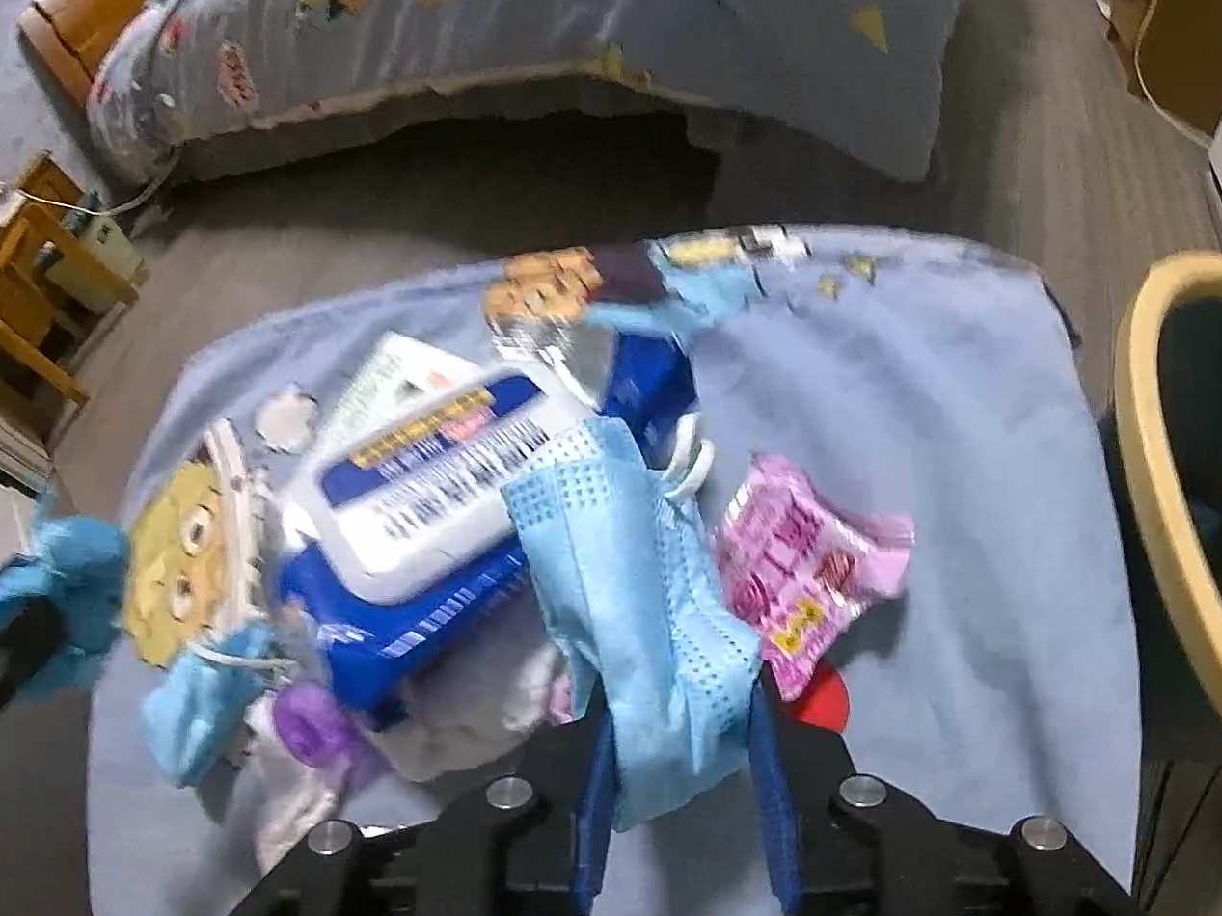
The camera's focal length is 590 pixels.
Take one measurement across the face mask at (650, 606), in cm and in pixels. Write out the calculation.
Real size ≈ 8.2 cm
Endpoints: (591, 418), (707, 787)
Size in the image = √((707 - 591)² + (787 - 418)²) = 387 px
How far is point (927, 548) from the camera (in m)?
0.181
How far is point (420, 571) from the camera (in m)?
0.148
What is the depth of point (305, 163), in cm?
81.8
